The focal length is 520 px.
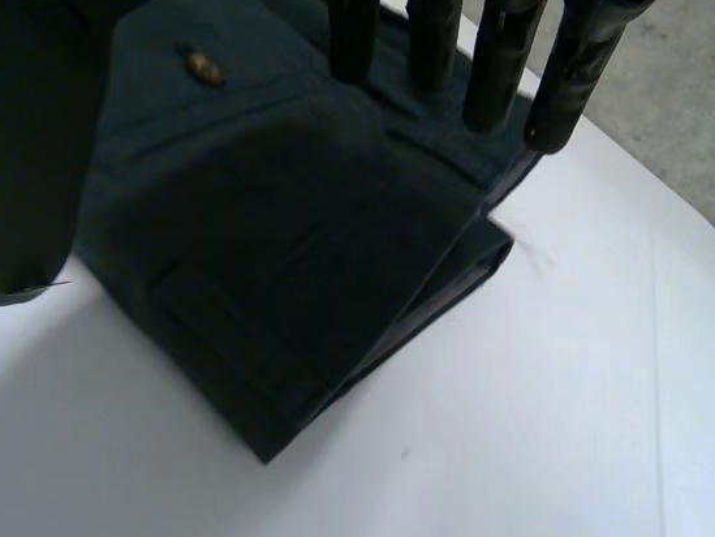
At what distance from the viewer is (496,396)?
23.1 centimetres

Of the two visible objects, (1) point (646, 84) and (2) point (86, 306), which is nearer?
(2) point (86, 306)

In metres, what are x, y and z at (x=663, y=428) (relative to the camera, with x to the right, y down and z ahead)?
(0.168, 0.088, 0.289)

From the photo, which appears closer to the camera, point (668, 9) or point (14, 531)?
point (14, 531)

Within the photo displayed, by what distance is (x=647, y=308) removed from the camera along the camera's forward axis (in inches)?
14.67

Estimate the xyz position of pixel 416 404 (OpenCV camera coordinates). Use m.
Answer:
(0.023, 0.053, 0.204)

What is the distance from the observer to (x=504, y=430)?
22.2 cm

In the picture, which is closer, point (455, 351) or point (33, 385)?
point (33, 385)

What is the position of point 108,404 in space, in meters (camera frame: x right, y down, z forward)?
(-0.072, 0.039, 0.145)

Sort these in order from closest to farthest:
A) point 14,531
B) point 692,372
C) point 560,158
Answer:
point 14,531 → point 692,372 → point 560,158

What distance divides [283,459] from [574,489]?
136 mm

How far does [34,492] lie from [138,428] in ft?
0.096

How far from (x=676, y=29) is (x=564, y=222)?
339mm

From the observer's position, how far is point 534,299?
0.296 metres

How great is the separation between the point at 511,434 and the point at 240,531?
0.126 m

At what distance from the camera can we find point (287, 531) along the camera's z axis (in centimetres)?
15.1

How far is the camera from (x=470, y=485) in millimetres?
196

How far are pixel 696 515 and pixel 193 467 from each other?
248mm

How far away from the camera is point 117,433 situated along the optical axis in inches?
5.60

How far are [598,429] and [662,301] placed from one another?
183mm

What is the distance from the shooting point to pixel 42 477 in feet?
0.418

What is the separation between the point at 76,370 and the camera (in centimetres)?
14.6

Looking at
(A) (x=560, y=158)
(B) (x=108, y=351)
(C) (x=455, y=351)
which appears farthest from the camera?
(A) (x=560, y=158)
